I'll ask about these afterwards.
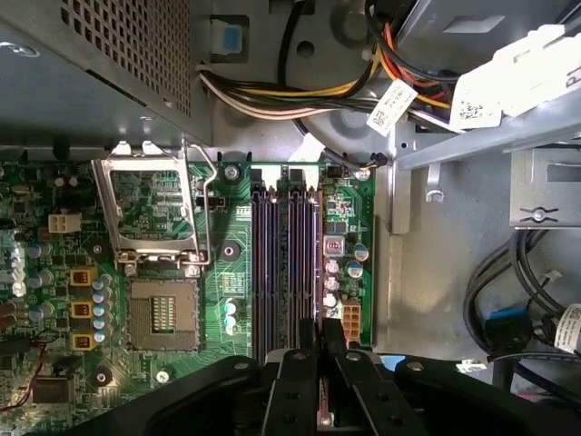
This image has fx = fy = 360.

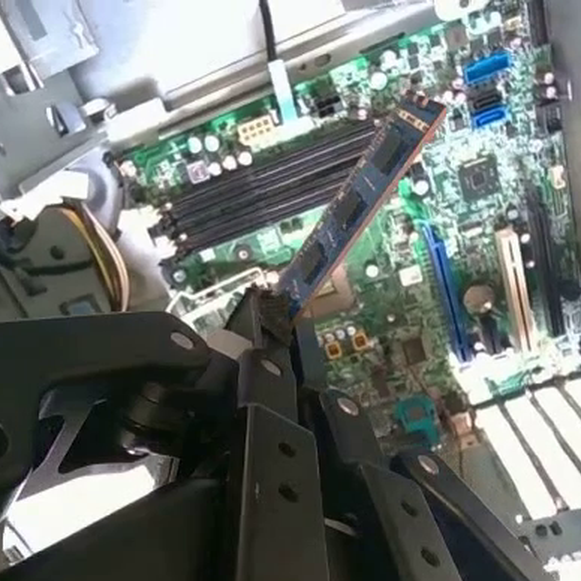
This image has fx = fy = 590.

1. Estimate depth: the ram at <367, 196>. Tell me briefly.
About 14.3 cm from the camera.
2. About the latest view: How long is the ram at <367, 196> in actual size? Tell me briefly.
Estimated 5.7 cm.
